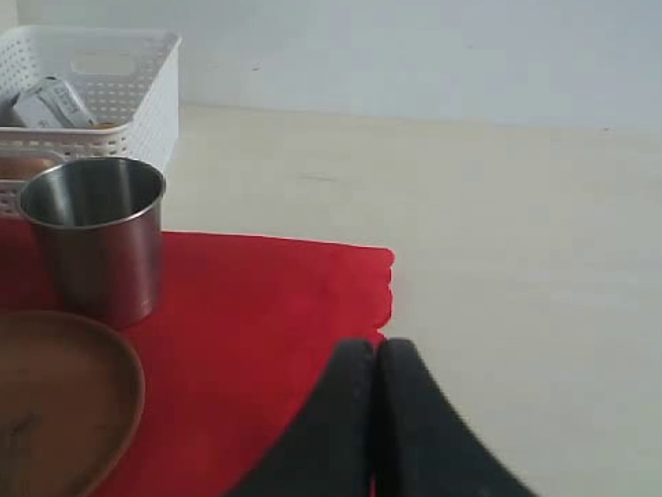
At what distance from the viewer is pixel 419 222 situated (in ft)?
1.73

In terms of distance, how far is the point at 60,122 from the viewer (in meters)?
0.52

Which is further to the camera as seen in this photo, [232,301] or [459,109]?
[459,109]

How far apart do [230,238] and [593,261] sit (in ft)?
0.85

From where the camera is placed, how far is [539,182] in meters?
0.58

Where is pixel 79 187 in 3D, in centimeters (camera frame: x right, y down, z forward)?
(-15.0, -3.7, 41.8)

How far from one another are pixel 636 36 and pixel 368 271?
14.74 inches

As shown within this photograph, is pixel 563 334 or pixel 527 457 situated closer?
pixel 527 457

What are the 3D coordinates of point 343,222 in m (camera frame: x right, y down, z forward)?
(0.010, -0.020, 0.526)

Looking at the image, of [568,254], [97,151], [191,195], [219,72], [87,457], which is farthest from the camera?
[219,72]

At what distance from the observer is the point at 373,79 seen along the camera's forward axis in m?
0.67

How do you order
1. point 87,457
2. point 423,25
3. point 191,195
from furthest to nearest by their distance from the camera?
point 423,25 → point 191,195 → point 87,457

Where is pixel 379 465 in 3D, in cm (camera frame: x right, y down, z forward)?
(0.7, 3.2, 10.5)

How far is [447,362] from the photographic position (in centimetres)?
40.3

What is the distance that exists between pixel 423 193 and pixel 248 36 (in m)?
0.24

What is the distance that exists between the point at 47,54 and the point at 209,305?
34.1 cm

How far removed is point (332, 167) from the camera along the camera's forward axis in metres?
0.60

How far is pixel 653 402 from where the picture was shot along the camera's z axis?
379mm

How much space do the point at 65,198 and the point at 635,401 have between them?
346 millimetres

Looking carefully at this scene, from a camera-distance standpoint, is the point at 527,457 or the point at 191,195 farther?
the point at 191,195

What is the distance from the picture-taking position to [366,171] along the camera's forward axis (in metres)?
0.59

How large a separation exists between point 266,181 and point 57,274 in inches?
8.82

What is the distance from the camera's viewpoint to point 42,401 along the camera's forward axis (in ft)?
1.17
